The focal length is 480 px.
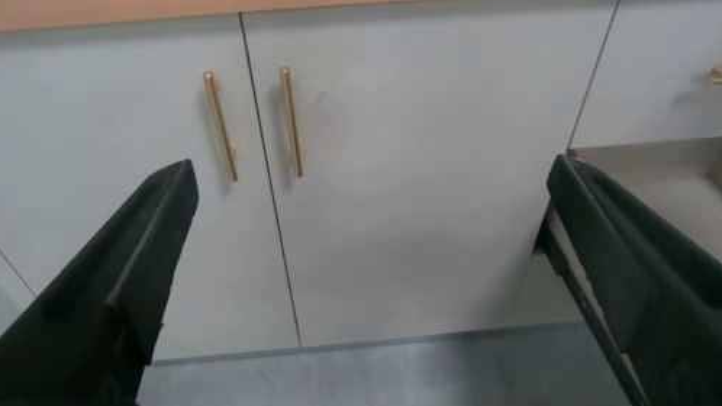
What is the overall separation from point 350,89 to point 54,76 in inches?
12.18

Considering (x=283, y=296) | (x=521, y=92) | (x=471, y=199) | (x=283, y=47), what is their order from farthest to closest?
(x=283, y=296), (x=471, y=199), (x=521, y=92), (x=283, y=47)

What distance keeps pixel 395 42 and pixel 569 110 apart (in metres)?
0.25

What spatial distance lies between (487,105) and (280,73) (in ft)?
0.83

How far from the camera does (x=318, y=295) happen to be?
0.79 metres

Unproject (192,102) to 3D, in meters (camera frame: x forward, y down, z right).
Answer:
(0.513, -0.111, -0.186)

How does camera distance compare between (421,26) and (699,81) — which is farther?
(699,81)

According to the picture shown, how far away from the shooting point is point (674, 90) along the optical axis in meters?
0.60

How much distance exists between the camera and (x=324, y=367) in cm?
97.2

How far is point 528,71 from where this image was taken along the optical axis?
1.807 ft

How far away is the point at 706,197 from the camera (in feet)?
2.61

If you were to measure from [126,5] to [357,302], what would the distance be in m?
0.57

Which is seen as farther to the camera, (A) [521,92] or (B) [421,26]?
(A) [521,92]

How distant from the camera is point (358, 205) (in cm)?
66.1

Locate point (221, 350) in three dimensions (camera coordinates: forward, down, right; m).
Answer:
(0.868, 0.271, -0.259)

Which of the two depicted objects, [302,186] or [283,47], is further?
[302,186]

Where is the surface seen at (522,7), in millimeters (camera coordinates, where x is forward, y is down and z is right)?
(495, -202, 167)

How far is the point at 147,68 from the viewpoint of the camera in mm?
479

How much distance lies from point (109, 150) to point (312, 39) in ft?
0.89

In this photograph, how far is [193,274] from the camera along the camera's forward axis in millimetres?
712

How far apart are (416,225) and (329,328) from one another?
291mm

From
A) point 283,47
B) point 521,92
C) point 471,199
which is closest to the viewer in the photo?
point 283,47

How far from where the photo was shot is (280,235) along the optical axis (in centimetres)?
68.2
